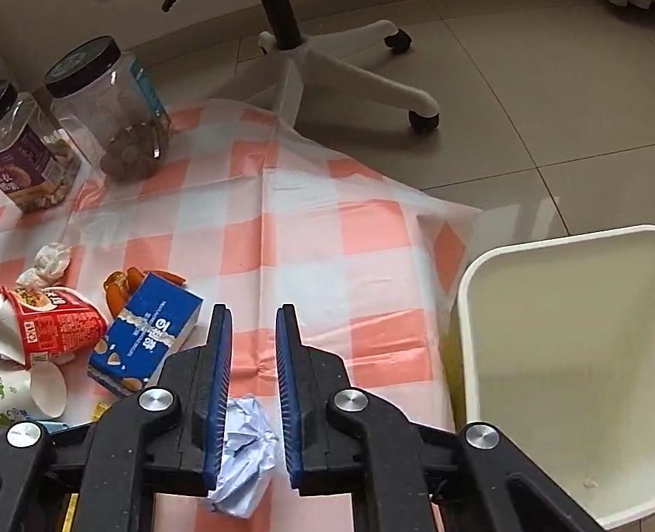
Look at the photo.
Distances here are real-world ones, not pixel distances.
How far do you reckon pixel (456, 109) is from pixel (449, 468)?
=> ~84.8 centimetres
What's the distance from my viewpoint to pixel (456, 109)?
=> ~80.5 centimetres
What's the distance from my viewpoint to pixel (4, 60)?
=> ~100.4 centimetres
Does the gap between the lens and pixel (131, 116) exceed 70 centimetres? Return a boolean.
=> False
